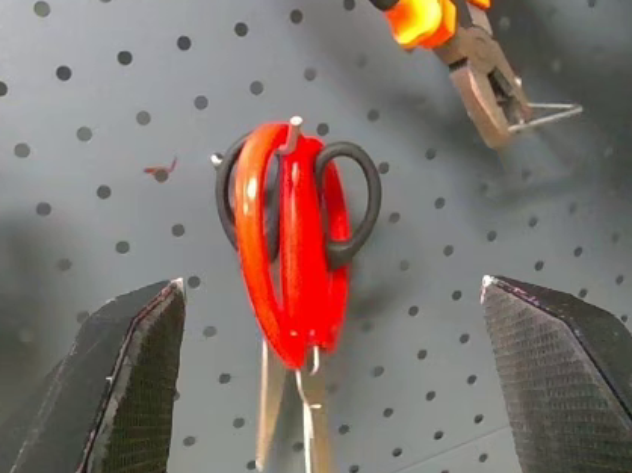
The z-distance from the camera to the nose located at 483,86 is 237 millimeters.
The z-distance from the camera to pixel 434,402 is 314 millimeters.
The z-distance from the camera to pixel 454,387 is 315 millimeters.
